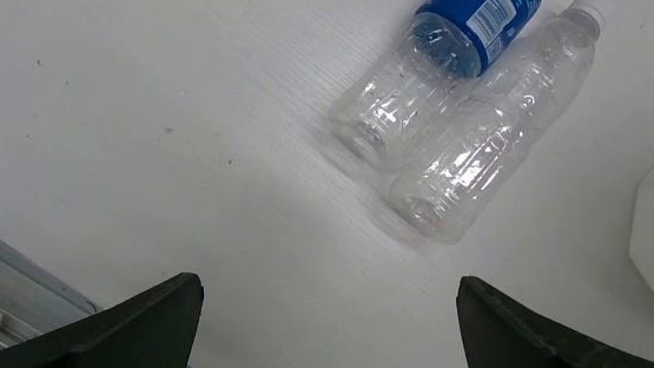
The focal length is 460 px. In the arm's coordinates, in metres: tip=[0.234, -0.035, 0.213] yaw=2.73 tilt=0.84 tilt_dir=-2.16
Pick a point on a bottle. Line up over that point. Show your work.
Bottle: at (401, 104)
Spot straight below the gripper: (286, 239)
Error right in the picture ≈ 0.086 m
Error up in the picture ≈ 0.102 m
Picture right, in the arm's axes = (cos(yaw), sin(yaw)) = (cos(2.73), sin(2.73)) = (-0.916, 0.400)
Picture up, in the arm's axes = (-sin(yaw), cos(yaw)) = (-0.400, -0.916)
Move = error right * picture right + error up * picture up = 0.086 * (-0.916, 0.400) + 0.102 * (-0.400, -0.916) = (-0.120, -0.059) m
New position = tip + move = (0.234, -0.035) + (-0.120, -0.059) = (0.114, -0.094) m
Length of the move = sqrt((-0.120)^2 + (-0.059)^2) = 0.134 m
Lined up already (within 0.02 m)? 0.134 >= 0.02, so no
